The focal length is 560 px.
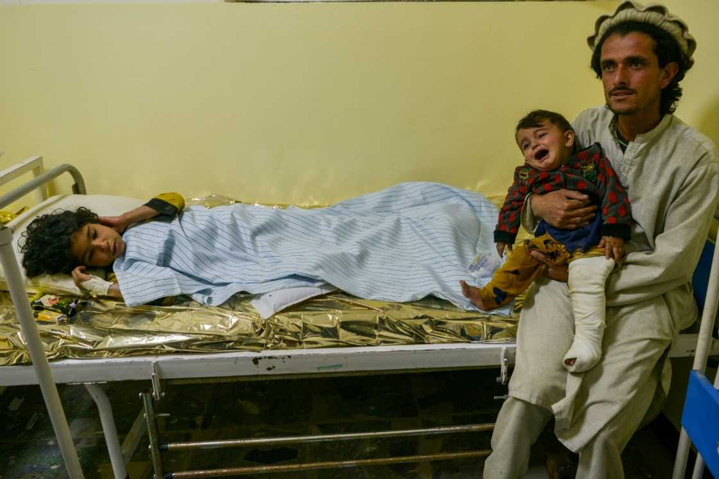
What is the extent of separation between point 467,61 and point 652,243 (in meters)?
1.35

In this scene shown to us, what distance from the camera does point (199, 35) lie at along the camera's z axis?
248 cm

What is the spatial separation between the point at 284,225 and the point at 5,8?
5.13 ft

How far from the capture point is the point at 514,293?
1738 mm

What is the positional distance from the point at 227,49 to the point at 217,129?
364mm

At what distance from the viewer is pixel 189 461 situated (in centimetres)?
201

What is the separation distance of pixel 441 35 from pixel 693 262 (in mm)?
1527

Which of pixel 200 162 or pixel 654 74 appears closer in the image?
pixel 654 74

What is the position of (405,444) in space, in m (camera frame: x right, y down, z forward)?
(0.17, 0.76, 2.08)

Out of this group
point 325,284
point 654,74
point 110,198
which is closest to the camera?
point 654,74

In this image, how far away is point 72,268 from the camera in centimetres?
188

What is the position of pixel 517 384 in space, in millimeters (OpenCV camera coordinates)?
(451, 413, 1589)

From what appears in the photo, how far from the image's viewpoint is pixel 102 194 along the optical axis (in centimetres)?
266

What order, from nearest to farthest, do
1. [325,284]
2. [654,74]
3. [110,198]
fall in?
[654,74] < [325,284] < [110,198]

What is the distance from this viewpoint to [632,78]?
156cm

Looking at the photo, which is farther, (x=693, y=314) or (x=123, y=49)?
(x=123, y=49)

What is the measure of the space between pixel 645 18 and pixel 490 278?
90cm

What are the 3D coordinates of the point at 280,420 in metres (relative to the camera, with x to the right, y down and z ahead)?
(-0.31, 0.72, 2.20)

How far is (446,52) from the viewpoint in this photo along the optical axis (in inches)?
102

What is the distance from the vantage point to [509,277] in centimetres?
172

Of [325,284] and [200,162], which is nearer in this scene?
[325,284]

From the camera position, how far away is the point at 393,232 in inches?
86.6

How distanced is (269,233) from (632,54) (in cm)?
136
